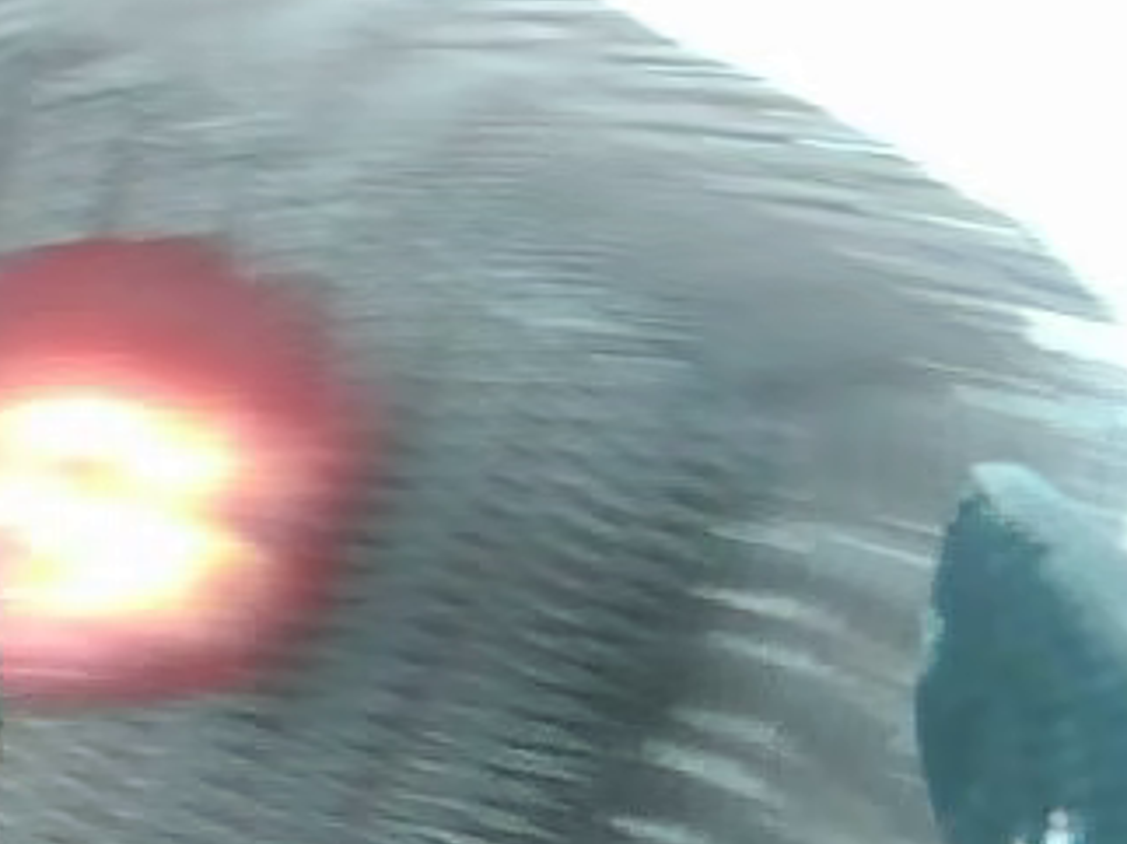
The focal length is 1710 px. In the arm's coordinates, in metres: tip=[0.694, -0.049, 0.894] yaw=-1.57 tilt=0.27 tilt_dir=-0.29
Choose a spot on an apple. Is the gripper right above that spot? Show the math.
Apple: pixel (106, 471)
Spot straight below the gripper: (389, 308)
Error right in the picture ≈ -0.036 m
Error up in the picture ≈ -0.014 m
Picture right, in the arm's axes = (cos(yaw), sin(yaw)) = (cos(-1.57), sin(-1.57)) = (0.001, -1.000)
Picture up, in the arm's axes = (-sin(yaw), cos(yaw)) = (1.000, 0.001)
Move = error right × picture right + error up × picture up = -0.036 × (0.001, -1.000) + (-0.014) × (1.000, 0.001) = (-0.014, 0.036) m
New position = tip + move = (0.694, -0.049) + (-0.014, 0.036) = (0.680, -0.013) m
Length of the move = √((-0.014)² + 0.036²) = 0.039 m
Lined up (within 0.02 m)? 0.039 ≥ 0.02, so no
